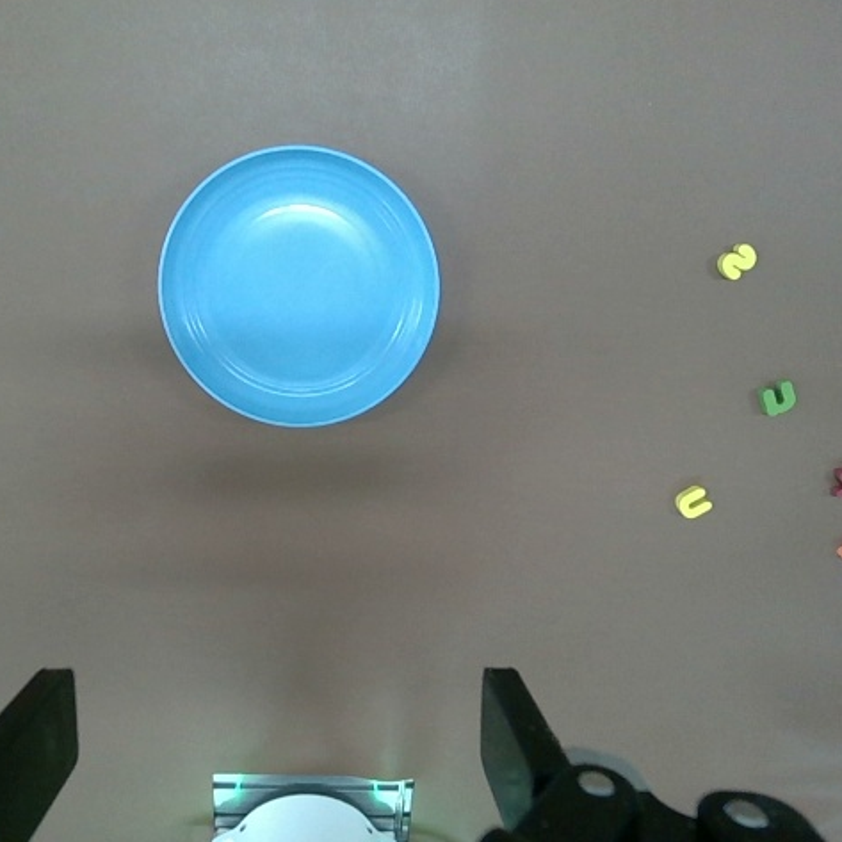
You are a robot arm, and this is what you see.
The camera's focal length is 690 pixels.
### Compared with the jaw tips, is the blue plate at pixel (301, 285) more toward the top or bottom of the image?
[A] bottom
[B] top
B

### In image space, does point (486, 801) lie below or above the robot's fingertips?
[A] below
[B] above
A

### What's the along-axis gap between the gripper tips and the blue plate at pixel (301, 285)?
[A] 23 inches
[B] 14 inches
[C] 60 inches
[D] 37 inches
B

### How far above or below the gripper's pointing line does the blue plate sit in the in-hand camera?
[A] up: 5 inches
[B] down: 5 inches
A

